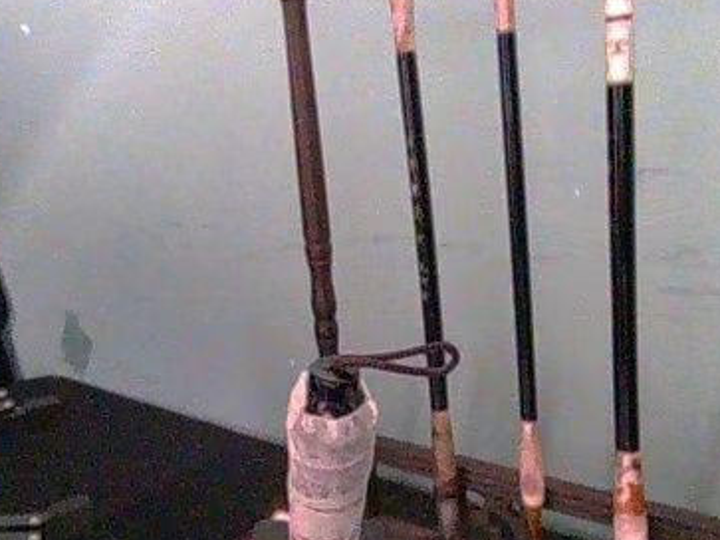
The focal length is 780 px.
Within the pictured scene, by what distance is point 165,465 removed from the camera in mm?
625

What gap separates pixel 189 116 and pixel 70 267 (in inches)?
10.79

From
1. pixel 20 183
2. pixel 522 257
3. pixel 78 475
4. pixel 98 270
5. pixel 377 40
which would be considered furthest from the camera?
pixel 20 183

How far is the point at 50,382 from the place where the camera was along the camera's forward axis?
2.815 ft

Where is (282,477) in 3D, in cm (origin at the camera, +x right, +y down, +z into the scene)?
(-5.9, 15.6, 58.2)

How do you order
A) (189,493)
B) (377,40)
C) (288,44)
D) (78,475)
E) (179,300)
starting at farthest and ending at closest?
(179,300) → (78,475) → (189,493) → (377,40) → (288,44)

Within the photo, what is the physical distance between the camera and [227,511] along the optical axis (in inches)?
21.43

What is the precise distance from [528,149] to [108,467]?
16.87 inches

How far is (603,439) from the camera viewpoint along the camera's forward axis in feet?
1.50

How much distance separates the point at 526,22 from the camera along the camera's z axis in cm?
41.9

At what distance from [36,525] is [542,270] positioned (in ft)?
0.98

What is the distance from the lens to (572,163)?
16.72 inches

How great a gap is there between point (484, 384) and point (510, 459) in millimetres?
51

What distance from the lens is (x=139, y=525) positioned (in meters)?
0.54

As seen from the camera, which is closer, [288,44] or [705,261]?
[288,44]

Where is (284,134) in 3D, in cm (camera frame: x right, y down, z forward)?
(-5.4, -9.5, 55.0)

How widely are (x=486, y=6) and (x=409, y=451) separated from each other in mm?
238

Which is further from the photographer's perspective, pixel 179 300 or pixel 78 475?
pixel 179 300

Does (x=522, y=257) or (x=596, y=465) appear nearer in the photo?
(x=522, y=257)

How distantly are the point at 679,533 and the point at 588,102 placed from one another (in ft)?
0.70

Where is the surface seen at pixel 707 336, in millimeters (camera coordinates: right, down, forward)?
(172, 34, 407)

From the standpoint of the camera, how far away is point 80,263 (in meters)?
0.78

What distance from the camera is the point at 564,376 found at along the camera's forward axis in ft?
1.52
